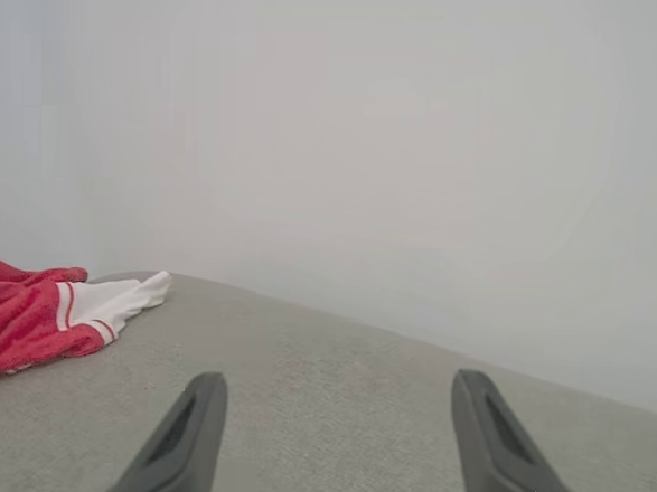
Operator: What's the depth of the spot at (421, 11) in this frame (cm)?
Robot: about 54.1 centimetres
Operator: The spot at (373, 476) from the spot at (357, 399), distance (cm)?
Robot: about 7.9 centimetres
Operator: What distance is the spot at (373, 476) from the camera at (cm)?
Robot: about 32.3 centimetres
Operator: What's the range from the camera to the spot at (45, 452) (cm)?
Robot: about 35.4 centimetres
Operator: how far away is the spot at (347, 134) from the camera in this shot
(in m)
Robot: about 0.628 metres
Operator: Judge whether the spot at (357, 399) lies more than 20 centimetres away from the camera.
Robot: yes
